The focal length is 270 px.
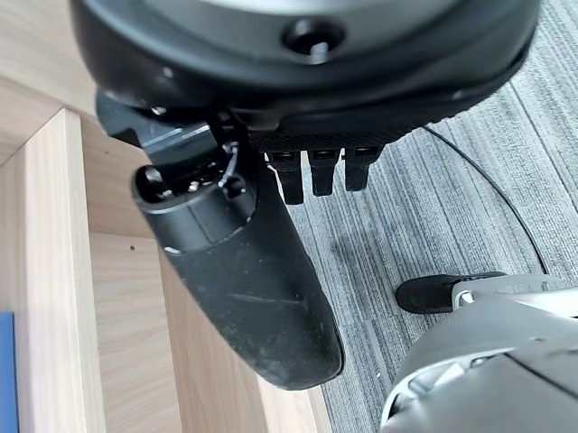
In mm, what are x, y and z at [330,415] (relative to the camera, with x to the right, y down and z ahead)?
(88, 396, 566)

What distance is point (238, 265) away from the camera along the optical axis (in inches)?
2.89

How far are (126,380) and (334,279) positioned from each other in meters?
0.484

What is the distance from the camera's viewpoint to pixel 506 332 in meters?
0.123

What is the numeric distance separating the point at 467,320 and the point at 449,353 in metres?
0.040

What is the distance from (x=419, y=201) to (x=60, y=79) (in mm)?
570

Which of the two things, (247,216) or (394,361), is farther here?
(394,361)

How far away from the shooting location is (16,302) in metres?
0.292

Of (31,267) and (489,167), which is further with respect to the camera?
(489,167)

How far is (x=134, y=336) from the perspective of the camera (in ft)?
2.002

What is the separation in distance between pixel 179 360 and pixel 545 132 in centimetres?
89.2

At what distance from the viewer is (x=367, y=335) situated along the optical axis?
55.9cm

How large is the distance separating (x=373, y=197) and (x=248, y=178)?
565mm

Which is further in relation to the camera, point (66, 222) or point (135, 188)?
point (66, 222)

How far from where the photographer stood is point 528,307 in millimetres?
157

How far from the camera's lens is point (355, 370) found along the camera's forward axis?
558 millimetres

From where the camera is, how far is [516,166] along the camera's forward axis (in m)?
0.495

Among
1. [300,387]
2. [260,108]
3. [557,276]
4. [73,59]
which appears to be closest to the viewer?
[260,108]

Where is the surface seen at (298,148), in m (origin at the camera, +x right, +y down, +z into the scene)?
(0.003, -0.020, 0.072)

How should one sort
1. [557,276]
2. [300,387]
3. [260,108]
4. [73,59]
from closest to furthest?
[260,108], [300,387], [73,59], [557,276]

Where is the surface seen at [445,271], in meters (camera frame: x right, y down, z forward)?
(0.298, 0.090, 0.516)

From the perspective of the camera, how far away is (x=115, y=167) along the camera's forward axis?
0.401 m

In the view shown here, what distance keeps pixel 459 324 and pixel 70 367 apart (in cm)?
30.8
